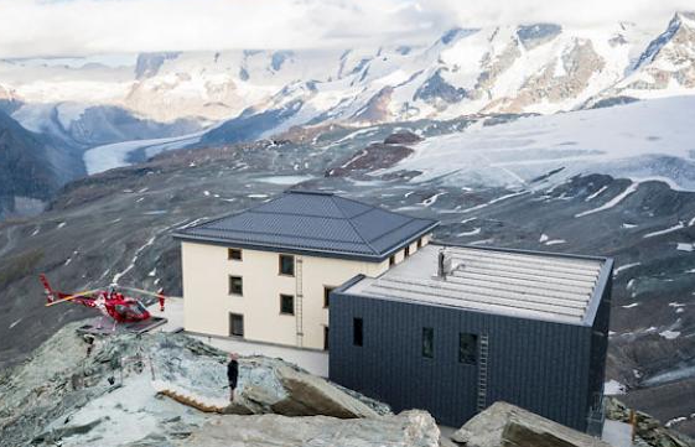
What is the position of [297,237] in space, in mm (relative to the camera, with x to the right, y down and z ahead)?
(-2244, 620, 32844)

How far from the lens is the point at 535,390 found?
82.8 ft

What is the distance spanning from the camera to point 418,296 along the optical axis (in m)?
28.6

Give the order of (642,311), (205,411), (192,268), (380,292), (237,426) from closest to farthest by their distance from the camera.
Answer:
(237,426) < (205,411) < (380,292) < (192,268) < (642,311)

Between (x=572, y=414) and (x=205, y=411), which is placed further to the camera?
(x=572, y=414)

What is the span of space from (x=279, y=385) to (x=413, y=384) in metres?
10.5

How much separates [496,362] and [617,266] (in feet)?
187

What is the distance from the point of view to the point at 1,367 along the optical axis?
61665 mm

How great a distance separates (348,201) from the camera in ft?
119

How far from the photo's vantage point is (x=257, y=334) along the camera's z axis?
110 feet

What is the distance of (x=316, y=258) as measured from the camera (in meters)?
32.0

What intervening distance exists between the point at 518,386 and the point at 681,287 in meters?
50.9

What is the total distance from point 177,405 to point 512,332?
1141 centimetres

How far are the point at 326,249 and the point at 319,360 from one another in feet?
15.8

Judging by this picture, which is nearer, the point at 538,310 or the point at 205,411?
the point at 205,411

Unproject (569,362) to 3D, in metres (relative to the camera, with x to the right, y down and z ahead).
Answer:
(7.39, 4.63, 24.55)

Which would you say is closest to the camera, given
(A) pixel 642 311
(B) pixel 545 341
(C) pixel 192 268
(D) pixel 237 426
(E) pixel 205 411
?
(D) pixel 237 426

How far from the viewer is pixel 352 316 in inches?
1089

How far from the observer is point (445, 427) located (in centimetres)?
2681

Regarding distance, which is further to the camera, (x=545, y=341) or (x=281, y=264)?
(x=281, y=264)

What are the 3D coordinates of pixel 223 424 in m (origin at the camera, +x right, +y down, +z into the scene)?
(-2.40, 3.89, 14.10)

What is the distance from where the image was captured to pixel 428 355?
2667 cm

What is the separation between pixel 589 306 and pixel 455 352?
17.2 ft
